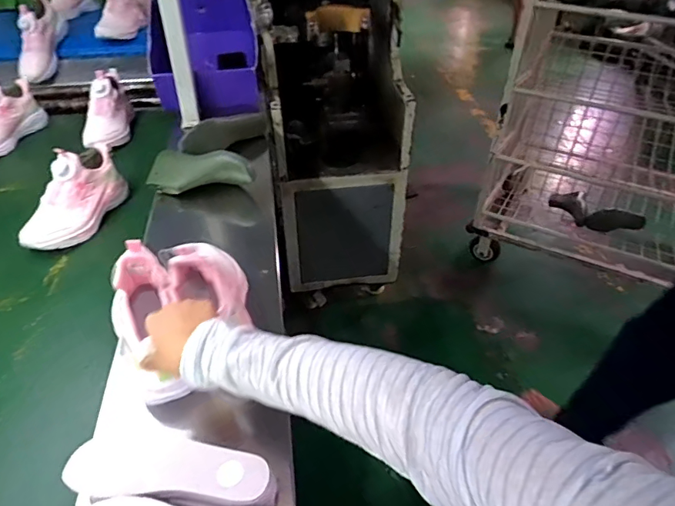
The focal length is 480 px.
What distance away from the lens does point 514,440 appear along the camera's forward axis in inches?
12.09

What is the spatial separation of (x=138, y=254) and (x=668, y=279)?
155.4 centimetres

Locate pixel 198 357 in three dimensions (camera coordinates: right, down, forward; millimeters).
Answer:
(-134, 101, 460)

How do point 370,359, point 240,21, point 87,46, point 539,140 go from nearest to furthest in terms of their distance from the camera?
point 370,359 → point 240,21 → point 87,46 → point 539,140

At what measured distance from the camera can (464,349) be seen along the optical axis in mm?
1495

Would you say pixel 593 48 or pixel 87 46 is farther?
pixel 593 48

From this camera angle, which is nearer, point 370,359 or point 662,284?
point 370,359

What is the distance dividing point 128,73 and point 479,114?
71.99 inches

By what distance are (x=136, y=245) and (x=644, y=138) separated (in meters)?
1.57

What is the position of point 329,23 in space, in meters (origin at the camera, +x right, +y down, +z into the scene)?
(-0.021, -0.611, 1.264)

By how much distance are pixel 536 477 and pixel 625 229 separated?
163.2 centimetres

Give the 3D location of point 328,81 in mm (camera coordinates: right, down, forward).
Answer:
(-24, -440, 1220)

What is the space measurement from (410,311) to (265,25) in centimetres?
93.5

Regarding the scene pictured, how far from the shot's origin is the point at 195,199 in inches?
37.48

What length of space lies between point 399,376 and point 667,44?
226.2 cm

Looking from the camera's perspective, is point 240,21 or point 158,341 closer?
point 158,341

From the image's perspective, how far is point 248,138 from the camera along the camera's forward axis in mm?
1070

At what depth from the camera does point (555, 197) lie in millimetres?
1708

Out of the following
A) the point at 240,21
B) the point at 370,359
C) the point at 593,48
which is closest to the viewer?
the point at 370,359

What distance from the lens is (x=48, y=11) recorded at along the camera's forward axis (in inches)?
51.90

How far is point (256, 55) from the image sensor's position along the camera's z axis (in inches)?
47.82

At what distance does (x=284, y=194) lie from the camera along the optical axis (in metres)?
1.31

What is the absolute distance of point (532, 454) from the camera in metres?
0.29
